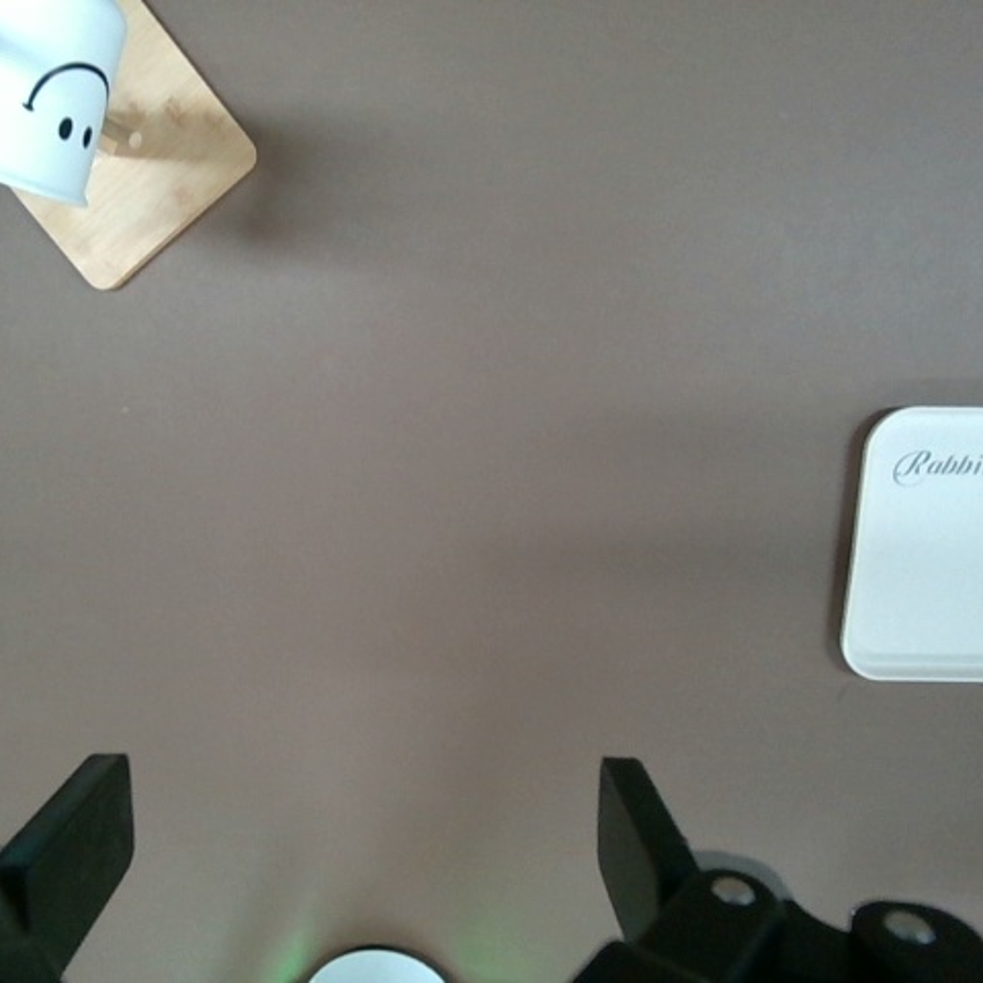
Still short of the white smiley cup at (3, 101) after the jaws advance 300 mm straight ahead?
no
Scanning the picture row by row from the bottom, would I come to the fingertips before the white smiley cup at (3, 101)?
yes
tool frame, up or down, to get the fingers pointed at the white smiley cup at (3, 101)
up
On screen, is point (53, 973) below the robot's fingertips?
yes
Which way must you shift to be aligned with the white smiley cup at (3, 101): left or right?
left
